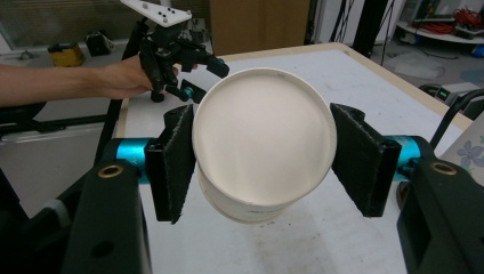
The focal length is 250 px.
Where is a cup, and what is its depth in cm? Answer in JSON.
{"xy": [263, 142], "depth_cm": 9.9}
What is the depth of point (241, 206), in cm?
9.5
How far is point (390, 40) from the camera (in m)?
2.533
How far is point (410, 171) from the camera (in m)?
0.082
